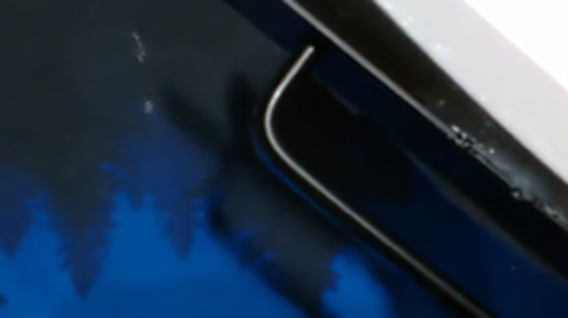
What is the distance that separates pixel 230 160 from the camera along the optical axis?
357mm

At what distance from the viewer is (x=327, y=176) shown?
0.364 metres

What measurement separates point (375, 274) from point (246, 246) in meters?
0.054

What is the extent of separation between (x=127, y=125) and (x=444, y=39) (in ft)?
0.639

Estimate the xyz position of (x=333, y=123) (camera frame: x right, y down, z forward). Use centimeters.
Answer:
(2.0, -1.4, 36.5)

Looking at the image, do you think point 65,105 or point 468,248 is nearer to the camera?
point 65,105

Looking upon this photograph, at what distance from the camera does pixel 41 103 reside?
0.345m

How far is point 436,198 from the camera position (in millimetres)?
373

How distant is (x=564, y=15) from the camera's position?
0.290m

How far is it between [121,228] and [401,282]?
4.46 inches

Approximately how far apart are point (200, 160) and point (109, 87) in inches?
1.75

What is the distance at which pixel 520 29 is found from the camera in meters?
0.286

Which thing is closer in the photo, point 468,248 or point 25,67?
point 25,67

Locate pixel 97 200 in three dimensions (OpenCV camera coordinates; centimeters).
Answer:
(-7.1, 1.6, 34.8)

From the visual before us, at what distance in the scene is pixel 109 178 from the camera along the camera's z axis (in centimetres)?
34.9

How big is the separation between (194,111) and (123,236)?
0.055 meters

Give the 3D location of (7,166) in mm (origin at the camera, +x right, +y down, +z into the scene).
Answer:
(-103, 3, 342)

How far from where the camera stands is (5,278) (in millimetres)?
341

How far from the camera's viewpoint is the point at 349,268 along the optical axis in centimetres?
36.4
